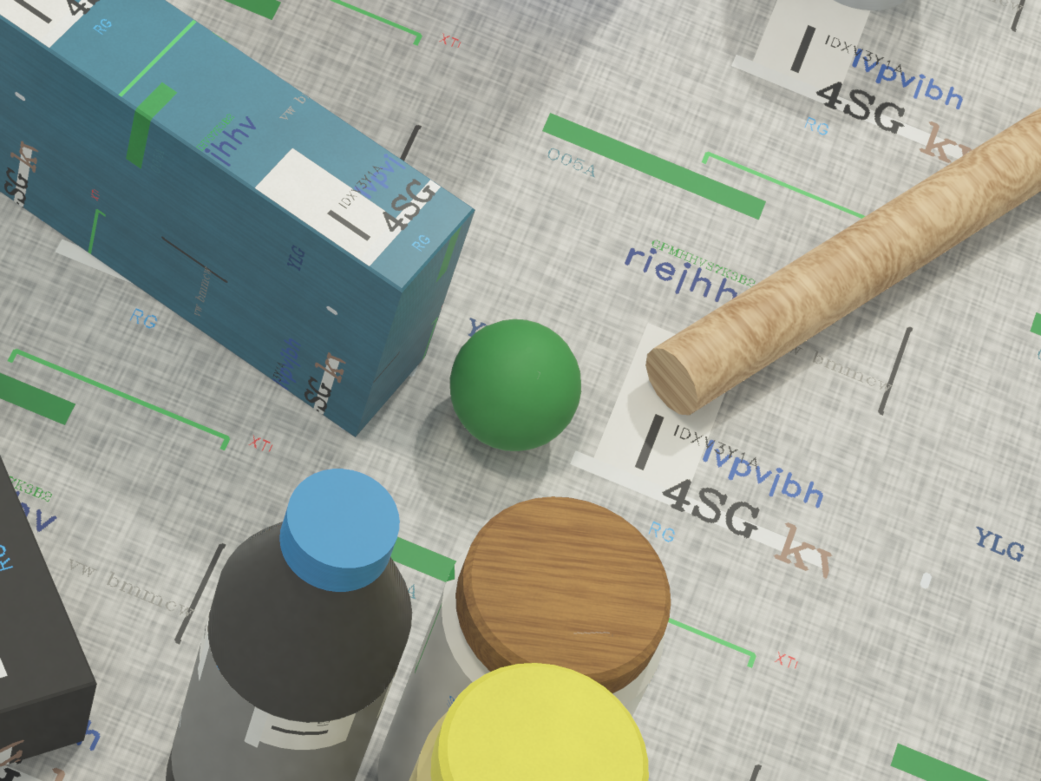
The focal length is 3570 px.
Along the camera's viewing axis, the jar at (x=537, y=611) is 0.970 meters out.
The bottle at (x=299, y=642) lies at roughly 0.953 meters from the camera.
Of the spot at (x=821, y=49) and the spot at (x=325, y=764), the one farther from the camera is the spot at (x=821, y=49).
Straight-line distance, the spot at (x=856, y=235) to the jar at (x=537, y=611): 0.273 meters.
The distance between the lens and the ball at (x=515, y=384) is 1.118 meters.
The distance from the camera to the spot at (x=869, y=55) is 1.269 meters.
